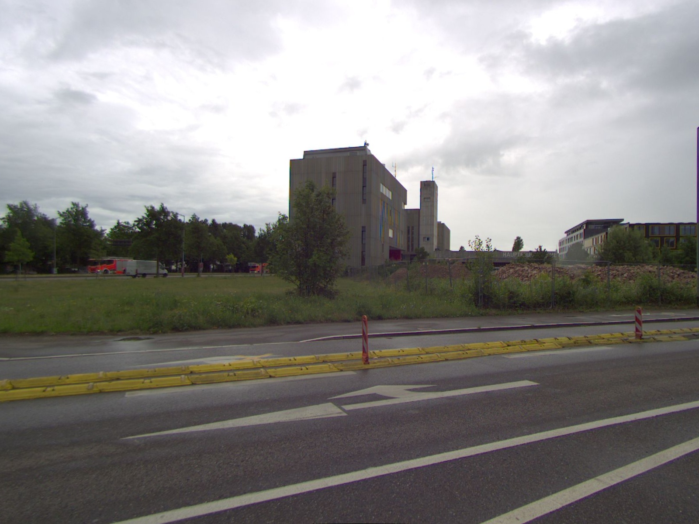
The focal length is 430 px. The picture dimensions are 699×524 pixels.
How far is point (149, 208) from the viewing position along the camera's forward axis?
6234 cm

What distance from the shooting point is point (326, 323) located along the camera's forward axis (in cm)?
1146

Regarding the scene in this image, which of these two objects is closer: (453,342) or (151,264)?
(453,342)

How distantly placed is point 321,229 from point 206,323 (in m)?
8.86

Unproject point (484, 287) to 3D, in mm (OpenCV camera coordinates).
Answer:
(4966, 878, 15617)

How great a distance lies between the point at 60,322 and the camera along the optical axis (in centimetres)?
1021

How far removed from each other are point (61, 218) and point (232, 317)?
275 ft

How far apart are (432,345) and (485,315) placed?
6.35m

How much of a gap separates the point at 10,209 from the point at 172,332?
79022 mm

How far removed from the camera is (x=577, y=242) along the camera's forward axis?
7222 centimetres

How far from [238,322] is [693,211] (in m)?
21.6

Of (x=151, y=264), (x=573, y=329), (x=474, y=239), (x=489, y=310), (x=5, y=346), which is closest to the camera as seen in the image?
(x=5, y=346)

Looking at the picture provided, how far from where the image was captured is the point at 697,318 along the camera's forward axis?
14966 millimetres

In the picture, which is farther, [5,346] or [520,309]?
[520,309]

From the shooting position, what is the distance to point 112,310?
12151 mm

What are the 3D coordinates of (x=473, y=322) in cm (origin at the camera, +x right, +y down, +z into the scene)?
(341, 161, 1170)

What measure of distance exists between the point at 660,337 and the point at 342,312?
26.3 ft

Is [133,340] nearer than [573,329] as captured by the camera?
Yes

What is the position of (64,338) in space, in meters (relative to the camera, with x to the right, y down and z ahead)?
(-5.77, 1.49, 8.91)

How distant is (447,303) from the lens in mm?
14566

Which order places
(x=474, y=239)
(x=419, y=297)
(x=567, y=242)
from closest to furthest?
(x=474, y=239), (x=419, y=297), (x=567, y=242)

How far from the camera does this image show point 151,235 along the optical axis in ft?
200

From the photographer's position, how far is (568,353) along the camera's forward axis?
783cm
